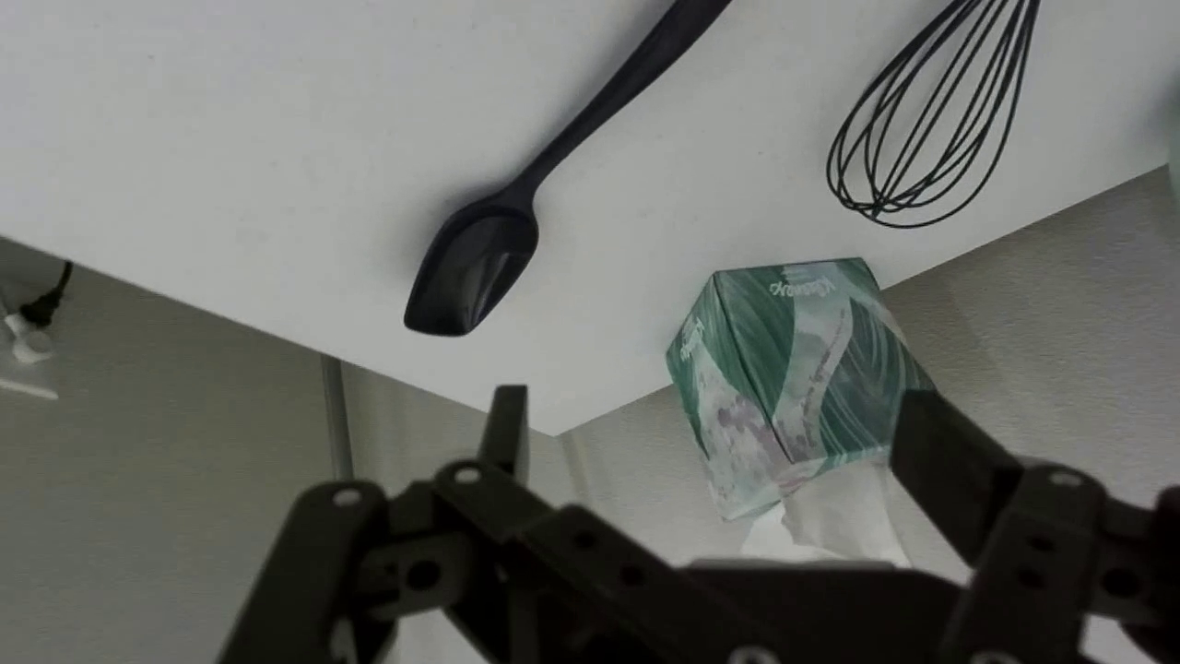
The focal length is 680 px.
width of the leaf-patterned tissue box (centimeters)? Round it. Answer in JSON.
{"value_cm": 15}

